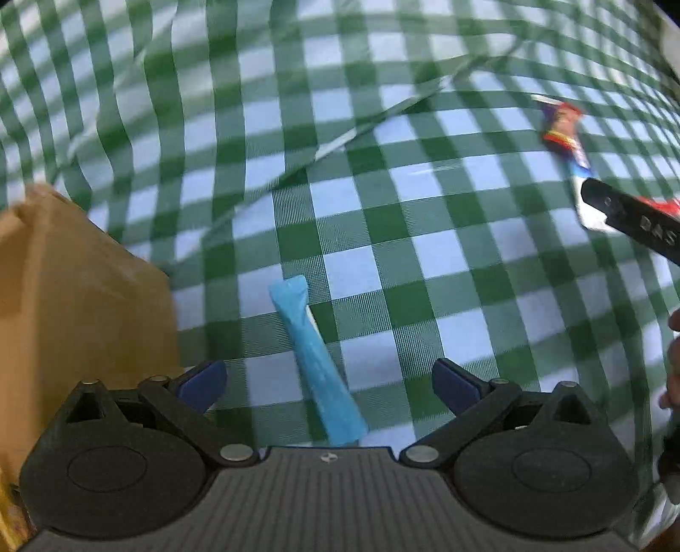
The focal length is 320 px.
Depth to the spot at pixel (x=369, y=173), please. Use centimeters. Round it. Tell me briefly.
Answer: 21 cm from the camera.
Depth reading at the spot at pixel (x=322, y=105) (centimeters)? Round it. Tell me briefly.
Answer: Close to 23 cm.
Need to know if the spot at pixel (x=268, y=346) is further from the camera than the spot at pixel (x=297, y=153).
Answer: no
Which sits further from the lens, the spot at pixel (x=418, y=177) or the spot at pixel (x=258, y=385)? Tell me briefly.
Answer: The spot at pixel (x=418, y=177), it's more distant.
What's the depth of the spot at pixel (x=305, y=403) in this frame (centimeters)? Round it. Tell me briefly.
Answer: It's roughly 17 cm from the lens.
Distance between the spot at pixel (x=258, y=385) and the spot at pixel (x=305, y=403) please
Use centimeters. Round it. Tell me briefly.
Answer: I get 3 cm.
